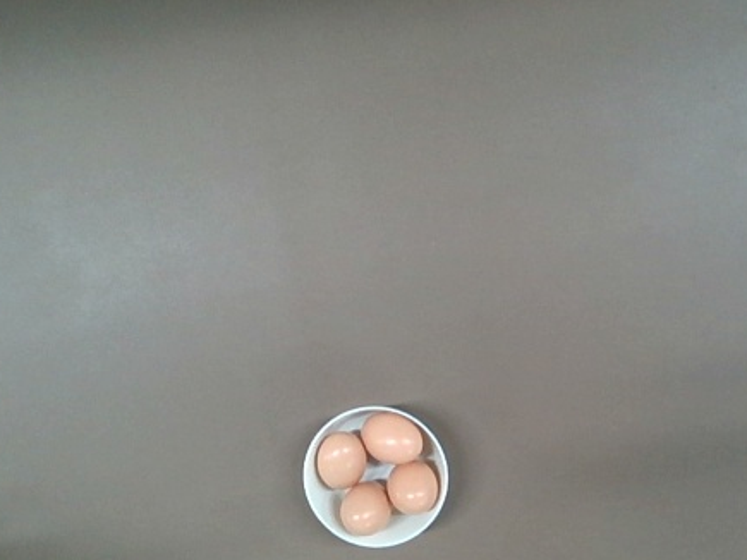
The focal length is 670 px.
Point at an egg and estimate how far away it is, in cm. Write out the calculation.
Pixel: (392, 437)
Opposite edges: (361, 438), (421, 438)
Span in pixels = 421 - 361 = 60 px
True span ≈ 5.0 cm
Distance = focal length * true span / span in pixels = 670 * 5.0 / 60 = 55.8 cm
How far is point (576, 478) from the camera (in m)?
0.585
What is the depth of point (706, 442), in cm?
57.8
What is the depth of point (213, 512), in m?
0.599
